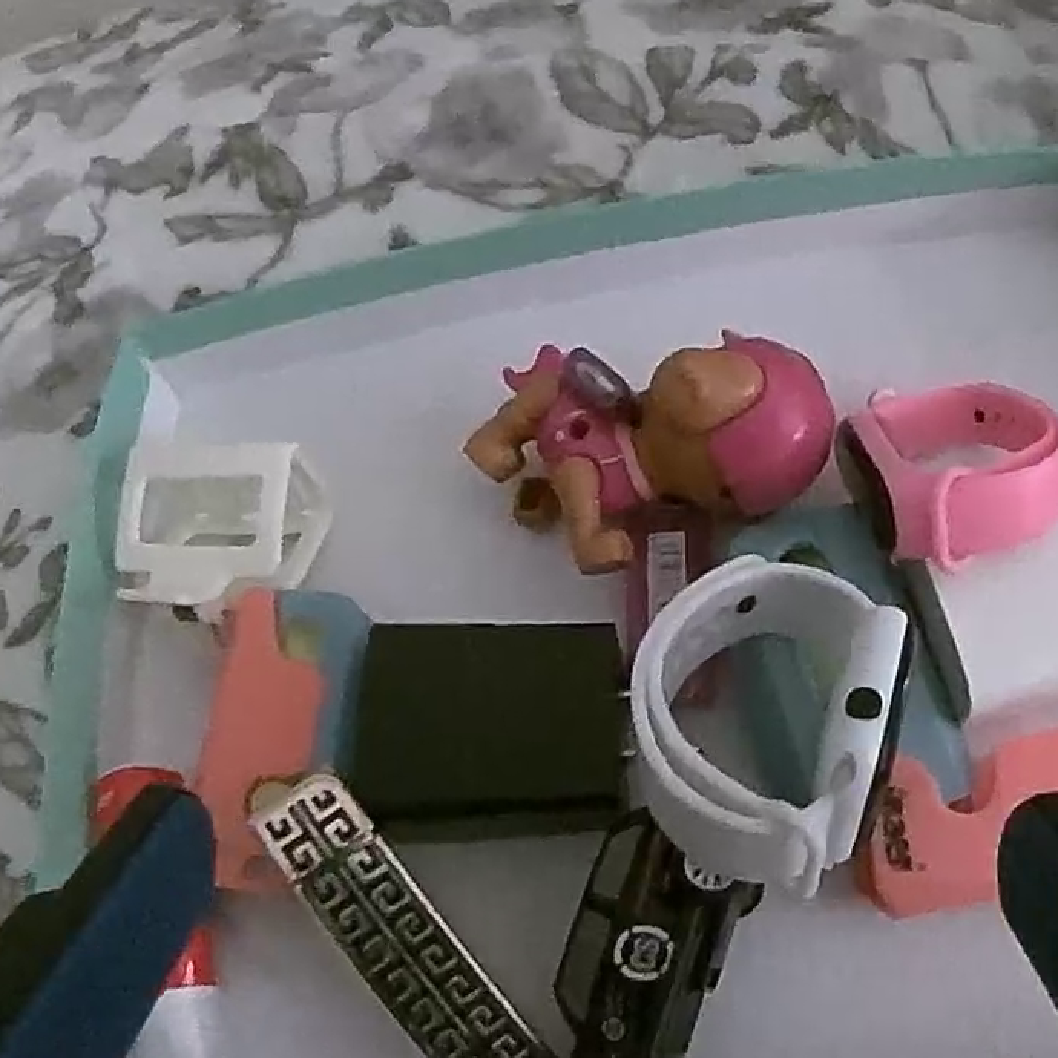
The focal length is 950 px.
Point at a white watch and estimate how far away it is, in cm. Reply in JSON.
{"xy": [767, 726], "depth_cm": 18.6}
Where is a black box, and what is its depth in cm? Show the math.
Location: (491, 733)
Opposite edges: (482, 623), (482, 834)
Size in the image = 834 − 623 = 211 px
Physical size ≈ 4.2 cm
Depth = focal length × physical size ÷ size in the image = 950 × 4.2 ÷ 211 = 18.9 cm
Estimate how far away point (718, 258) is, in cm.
26.0
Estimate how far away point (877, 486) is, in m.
0.183
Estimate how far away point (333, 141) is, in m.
0.324
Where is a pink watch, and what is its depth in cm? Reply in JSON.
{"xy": [966, 473], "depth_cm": 16.8}
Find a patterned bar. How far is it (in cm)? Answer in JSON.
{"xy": [414, 963], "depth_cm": 15.9}
